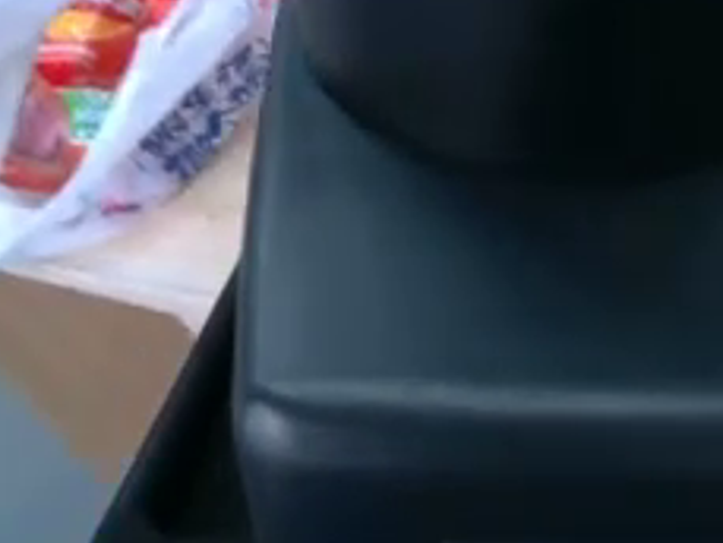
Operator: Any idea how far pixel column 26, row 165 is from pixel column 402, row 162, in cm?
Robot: 67.8
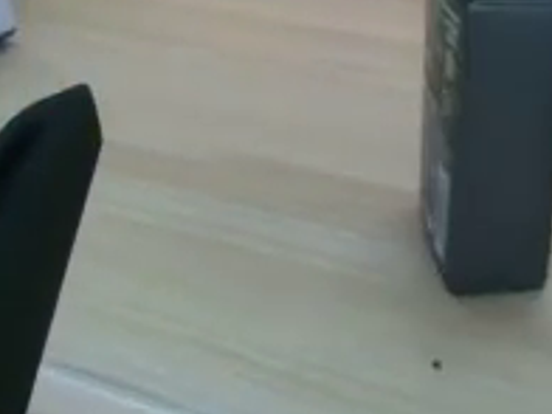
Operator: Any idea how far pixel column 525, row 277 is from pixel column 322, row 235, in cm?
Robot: 7.9
